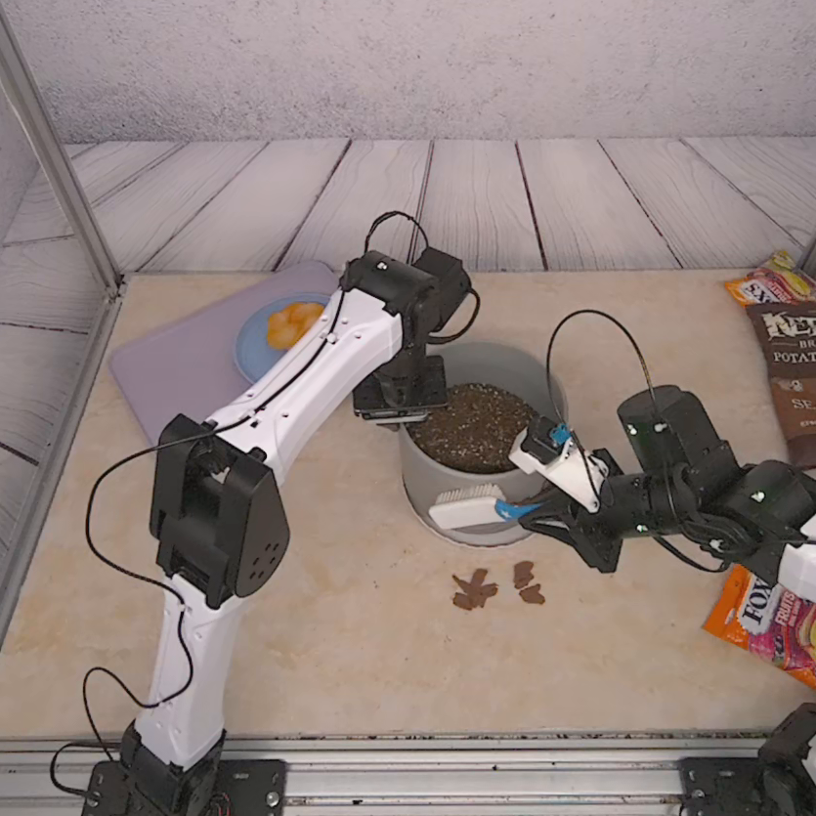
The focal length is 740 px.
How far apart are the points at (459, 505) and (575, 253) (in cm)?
58.3
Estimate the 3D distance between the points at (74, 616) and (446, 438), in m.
0.49
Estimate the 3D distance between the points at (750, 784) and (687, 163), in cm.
80.1
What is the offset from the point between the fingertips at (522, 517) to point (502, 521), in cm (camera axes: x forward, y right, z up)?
1.7, -1.8, -0.8
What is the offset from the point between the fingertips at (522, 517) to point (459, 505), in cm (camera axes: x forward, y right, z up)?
5.9, -6.1, -0.2
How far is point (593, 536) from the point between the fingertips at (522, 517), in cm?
10.6
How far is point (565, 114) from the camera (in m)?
1.05
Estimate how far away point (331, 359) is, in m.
0.59
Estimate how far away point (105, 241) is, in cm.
121.5
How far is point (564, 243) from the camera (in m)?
1.23
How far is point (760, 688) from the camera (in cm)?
81.9
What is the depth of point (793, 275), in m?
1.20
